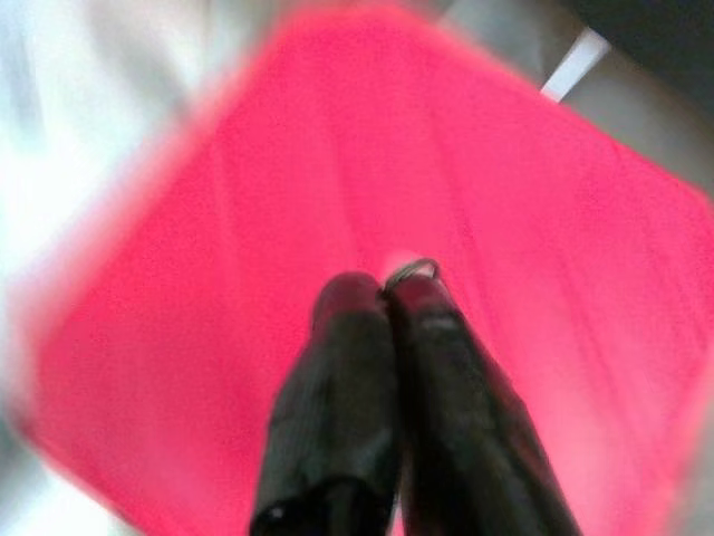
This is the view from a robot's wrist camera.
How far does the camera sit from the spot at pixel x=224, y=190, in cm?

approx. 18.4 cm

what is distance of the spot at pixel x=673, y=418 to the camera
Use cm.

approx. 19.1 cm

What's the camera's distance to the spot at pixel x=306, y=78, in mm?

approx. 204 mm

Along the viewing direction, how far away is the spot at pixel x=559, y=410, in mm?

approx. 183 mm

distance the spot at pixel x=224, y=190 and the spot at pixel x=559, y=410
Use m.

approx. 0.166 m

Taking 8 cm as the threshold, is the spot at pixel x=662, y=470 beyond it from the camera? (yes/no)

yes

